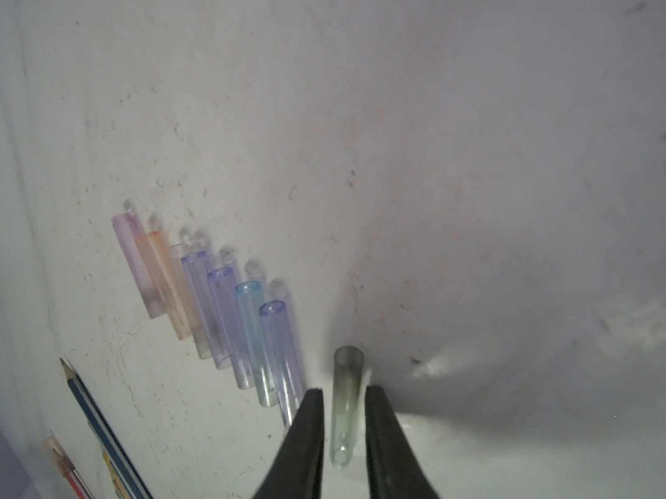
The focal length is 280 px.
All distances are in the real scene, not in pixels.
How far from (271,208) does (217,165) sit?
0.086ft

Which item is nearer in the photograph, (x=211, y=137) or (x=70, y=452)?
(x=211, y=137)

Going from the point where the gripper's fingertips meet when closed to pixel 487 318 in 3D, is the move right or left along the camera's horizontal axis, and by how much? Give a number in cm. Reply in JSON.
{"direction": "right", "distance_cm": 3.7}

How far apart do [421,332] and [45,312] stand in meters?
0.303

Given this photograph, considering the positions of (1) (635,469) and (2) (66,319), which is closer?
(1) (635,469)

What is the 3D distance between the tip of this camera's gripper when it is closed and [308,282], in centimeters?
4.0

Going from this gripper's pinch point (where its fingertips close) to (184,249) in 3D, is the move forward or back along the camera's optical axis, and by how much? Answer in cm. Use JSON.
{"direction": "forward", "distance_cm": 2.3}

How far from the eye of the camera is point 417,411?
0.302ft

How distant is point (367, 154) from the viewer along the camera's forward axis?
75 millimetres

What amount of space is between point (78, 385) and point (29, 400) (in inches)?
8.21

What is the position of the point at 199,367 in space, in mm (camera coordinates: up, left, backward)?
(-57, 69, -148)

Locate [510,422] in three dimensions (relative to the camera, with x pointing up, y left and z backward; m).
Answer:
(-0.046, -0.050, -0.078)

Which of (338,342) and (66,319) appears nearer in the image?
(338,342)

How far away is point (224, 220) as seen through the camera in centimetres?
10.8

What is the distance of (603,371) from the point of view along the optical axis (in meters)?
0.064

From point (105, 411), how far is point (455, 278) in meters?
0.295

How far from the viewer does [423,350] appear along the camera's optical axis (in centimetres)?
8.5

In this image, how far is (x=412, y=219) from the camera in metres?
0.075

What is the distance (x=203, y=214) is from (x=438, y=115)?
0.300ft

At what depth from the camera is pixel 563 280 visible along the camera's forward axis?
63mm

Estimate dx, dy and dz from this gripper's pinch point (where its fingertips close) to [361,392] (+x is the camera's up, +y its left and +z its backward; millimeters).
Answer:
(1, -7, -5)

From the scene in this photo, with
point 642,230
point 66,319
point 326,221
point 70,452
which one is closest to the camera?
point 642,230

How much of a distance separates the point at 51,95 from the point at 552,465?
0.244 m

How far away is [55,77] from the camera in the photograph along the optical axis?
134mm

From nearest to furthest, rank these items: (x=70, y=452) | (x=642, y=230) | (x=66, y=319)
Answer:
(x=642, y=230) → (x=66, y=319) → (x=70, y=452)

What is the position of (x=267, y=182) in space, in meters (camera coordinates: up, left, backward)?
(0.021, 0.021, -0.093)

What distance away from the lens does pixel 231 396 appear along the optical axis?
142 mm
